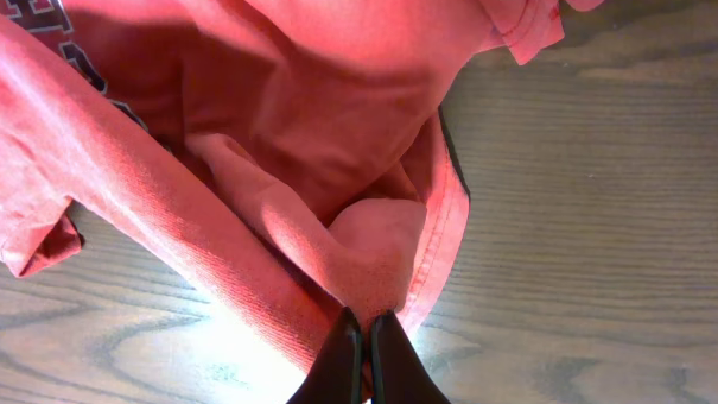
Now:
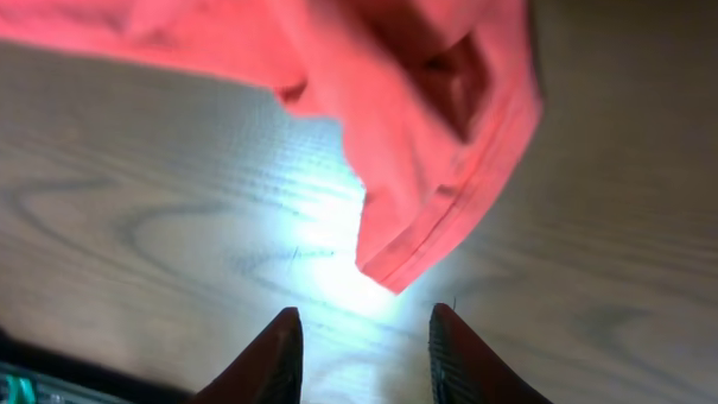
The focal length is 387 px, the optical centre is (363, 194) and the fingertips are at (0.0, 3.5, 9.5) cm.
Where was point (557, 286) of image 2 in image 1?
[517, 349]
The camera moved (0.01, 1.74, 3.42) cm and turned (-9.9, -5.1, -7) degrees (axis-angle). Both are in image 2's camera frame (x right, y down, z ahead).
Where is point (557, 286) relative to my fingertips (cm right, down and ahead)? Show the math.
Match in image 1: (517, 349)
Lens distortion: small
Without the rotation = (517, 349) rotated by (9.9, 5.1, 7) degrees = (532, 299)
Shift in x = 532 - 557 = -25 px
Pixels from centre = 532 - 363 = 169 px
Depth = (focal length * move right - pixels from centre * move ahead) / shift = (387 * 0.01 - 169 * 3.42) / (-25) = (3.87 - 577.98) / (-25) = -574.11 / (-25) = 23.0 cm
Right of the camera = (x - centre x) * depth / focal length = (557 - 363) * 23.0 / 387 = 11.5 cm
Down from the camera = (y - centre y) * depth / focal length = (286 - 194) * 23.0 / 387 = 5.5 cm
Offset = (right, down, depth) - fingertips = (11.5, 5.5, 23.0) - (0.0, 3.5, 9.5) = (11.5, 2.0, 13.5) cm
If I closed now, would that point be between the fingertips? no
